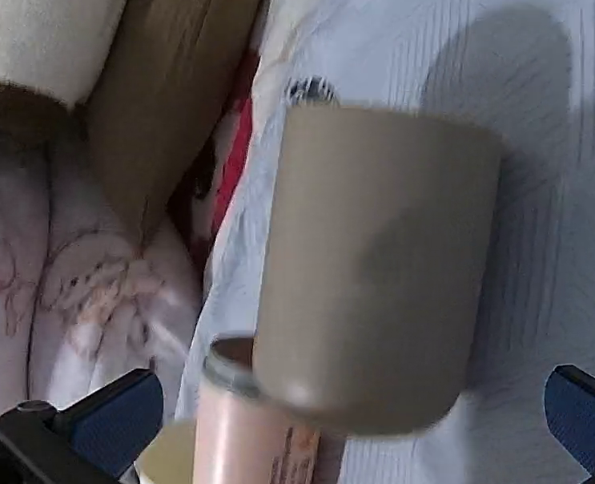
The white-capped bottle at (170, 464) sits 34.9 cm from the camera.
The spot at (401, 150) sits 16.6 cm from the camera.
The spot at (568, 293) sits 17.6 cm from the camera.
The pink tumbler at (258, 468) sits 26.2 cm from the camera.
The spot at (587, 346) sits 16.7 cm from the camera.
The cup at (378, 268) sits 17.1 cm from the camera.
